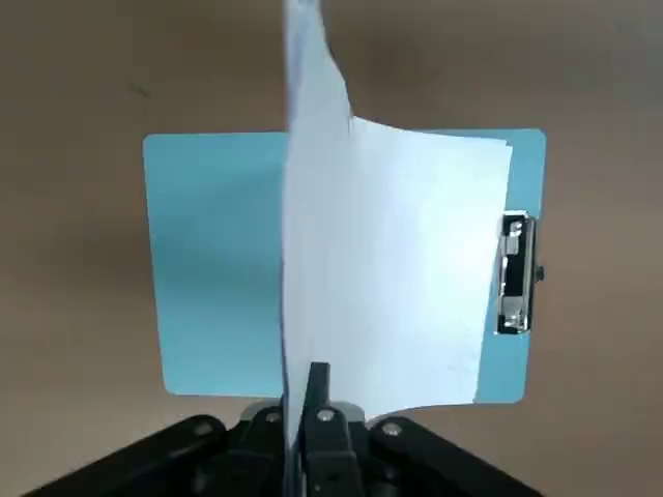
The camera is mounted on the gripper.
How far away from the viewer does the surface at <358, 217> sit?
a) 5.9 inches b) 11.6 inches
b) 11.6 inches
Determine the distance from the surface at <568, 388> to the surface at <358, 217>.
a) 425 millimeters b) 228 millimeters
b) 228 millimeters
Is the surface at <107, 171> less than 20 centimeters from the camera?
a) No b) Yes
a) No
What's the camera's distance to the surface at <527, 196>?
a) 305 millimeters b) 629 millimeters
a) 305 millimeters
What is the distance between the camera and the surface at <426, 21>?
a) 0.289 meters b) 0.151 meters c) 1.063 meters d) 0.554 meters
a) 0.289 meters
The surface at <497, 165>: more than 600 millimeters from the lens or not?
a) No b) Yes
a) No
